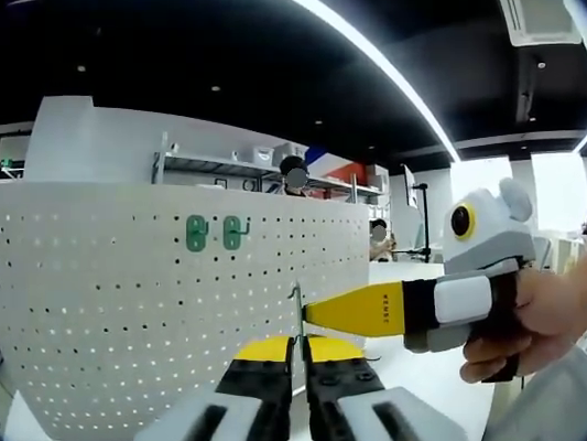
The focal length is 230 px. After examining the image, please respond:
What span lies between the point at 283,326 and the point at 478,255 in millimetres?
307

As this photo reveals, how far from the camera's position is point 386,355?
47.6 cm

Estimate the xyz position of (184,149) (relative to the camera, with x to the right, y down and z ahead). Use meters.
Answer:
(-1.332, -0.875, 2.543)

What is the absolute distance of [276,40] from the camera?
174.7 centimetres

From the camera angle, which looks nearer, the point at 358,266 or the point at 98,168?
the point at 358,266

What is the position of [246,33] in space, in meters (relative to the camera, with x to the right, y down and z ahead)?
(-0.437, -1.726, 1.608)

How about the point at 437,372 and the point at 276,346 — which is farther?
the point at 437,372

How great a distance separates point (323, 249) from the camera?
1.380 feet

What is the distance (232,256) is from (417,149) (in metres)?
5.291

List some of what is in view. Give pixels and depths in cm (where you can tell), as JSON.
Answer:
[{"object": "thin metal hook", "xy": [300, 313]}, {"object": "white pegboard", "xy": [137, 321], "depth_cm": 20.8}]

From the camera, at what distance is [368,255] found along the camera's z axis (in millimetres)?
524

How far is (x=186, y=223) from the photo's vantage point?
0.261 metres

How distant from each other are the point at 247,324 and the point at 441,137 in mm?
4234

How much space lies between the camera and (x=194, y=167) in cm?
240.9

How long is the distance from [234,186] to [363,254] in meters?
2.737

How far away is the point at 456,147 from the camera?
3.889 meters

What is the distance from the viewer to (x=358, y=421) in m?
0.042

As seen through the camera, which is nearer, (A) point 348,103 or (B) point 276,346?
(B) point 276,346
